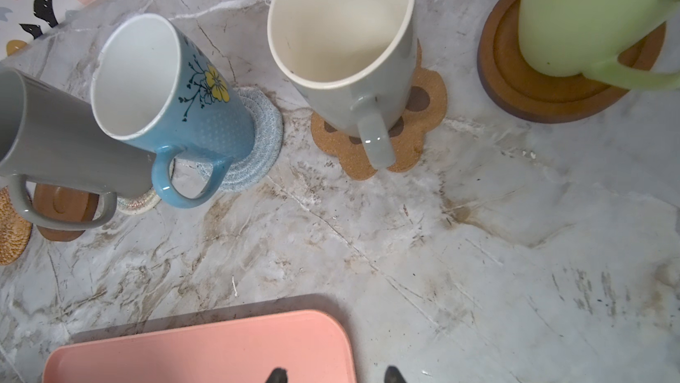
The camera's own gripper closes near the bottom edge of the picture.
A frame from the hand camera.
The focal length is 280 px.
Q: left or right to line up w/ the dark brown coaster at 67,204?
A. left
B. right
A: A.
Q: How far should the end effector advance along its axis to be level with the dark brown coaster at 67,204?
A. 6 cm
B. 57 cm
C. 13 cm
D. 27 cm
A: D.
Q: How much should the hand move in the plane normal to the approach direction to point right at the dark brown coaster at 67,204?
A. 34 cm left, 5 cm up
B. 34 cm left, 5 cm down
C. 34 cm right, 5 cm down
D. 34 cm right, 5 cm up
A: B.
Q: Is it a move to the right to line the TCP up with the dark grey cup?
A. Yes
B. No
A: B.
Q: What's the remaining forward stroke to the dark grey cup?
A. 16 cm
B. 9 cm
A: A.
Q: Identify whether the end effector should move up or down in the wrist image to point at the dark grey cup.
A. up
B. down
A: A.
